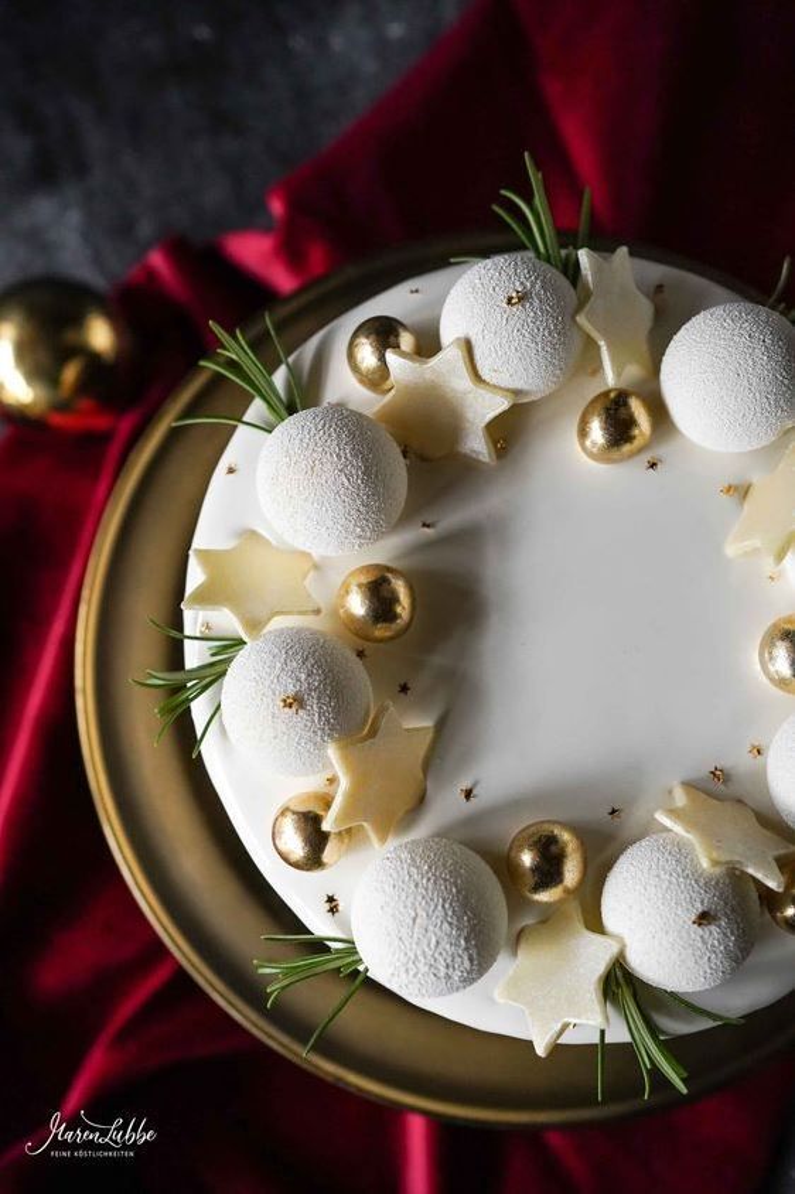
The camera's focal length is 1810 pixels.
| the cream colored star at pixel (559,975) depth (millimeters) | 467 |
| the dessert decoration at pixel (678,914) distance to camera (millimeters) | 456 |
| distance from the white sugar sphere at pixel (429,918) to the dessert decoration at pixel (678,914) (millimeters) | 63 |
